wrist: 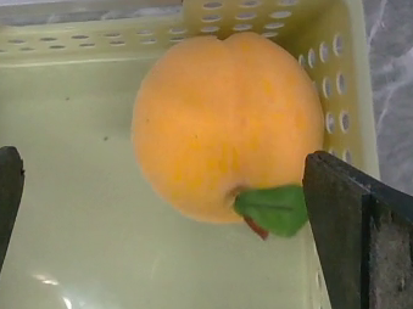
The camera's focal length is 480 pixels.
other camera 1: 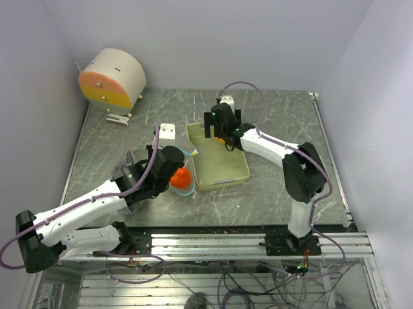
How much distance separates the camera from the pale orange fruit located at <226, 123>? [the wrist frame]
17.8 centimeters

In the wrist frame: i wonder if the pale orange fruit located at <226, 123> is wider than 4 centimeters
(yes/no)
Yes

